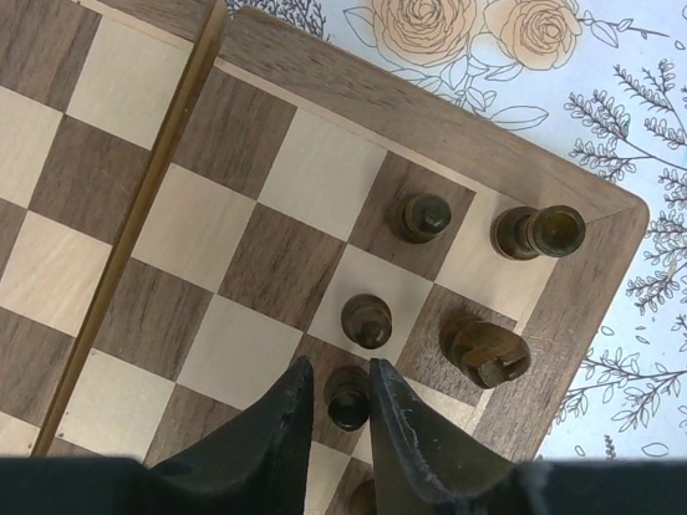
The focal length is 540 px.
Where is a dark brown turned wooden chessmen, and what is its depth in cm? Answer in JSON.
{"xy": [532, 233], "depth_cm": 13.8}
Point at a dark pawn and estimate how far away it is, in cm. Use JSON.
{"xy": [367, 314], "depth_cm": 15.3}
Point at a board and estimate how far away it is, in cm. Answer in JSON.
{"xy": [8, 167], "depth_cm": 15.9}
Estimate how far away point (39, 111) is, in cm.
15.8
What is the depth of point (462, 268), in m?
0.17
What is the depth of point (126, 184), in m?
0.16
